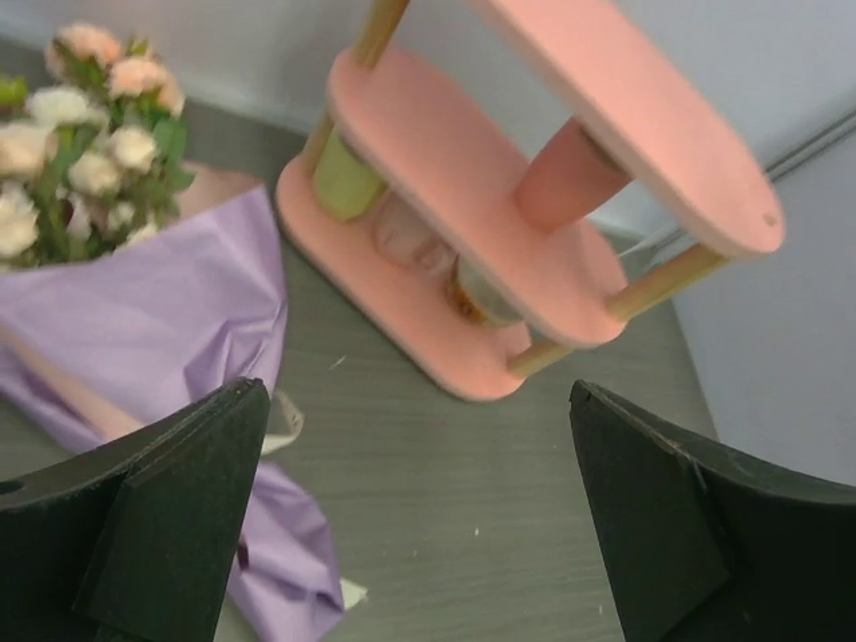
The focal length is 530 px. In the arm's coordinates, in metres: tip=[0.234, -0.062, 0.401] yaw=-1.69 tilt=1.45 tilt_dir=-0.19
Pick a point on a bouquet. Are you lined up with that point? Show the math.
Bouquet: at (162, 314)
Where the gripper would land if it went straight down: (199, 561)
Gap right in the picture ≈ -0.077 m
Gap up in the picture ≈ 0.167 m
Picture right, in the arm's axes = (cos(yaw), sin(yaw)) = (cos(-1.69), sin(-1.69)) = (-0.119, -0.993)
Picture up, in the arm's axes = (-sin(yaw), cos(yaw)) = (0.993, -0.119)
Move = gap right · picture right + gap up · picture up = -0.077 · (-0.119, -0.993) + 0.167 · (0.993, -0.119) = (0.175, 0.057) m
Goal = tip + move = (0.234, -0.062) + (0.175, 0.057) = (0.409, -0.005) m
Distance to move = √(0.175² + 0.057²) = 0.184 m
Lined up (within 0.02 m)? 0.184 ≥ 0.02, so no
